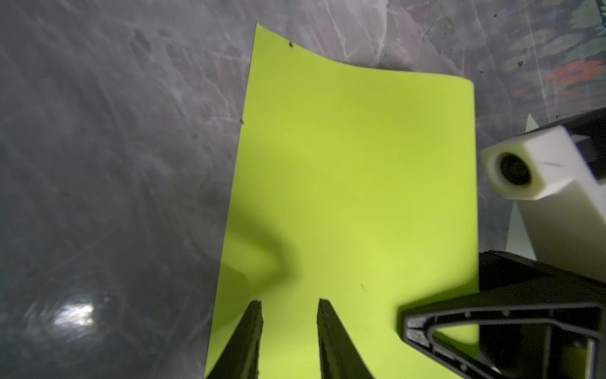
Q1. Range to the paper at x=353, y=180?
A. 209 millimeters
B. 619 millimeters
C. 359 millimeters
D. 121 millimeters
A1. D. 121 millimeters

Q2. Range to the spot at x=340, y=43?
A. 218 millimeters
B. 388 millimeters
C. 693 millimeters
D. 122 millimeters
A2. D. 122 millimeters

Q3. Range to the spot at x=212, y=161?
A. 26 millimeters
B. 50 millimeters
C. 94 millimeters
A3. C. 94 millimeters

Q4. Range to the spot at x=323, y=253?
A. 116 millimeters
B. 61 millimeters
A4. A. 116 millimeters

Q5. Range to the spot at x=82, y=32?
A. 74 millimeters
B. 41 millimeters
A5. A. 74 millimeters

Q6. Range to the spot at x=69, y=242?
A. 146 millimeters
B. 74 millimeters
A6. B. 74 millimeters

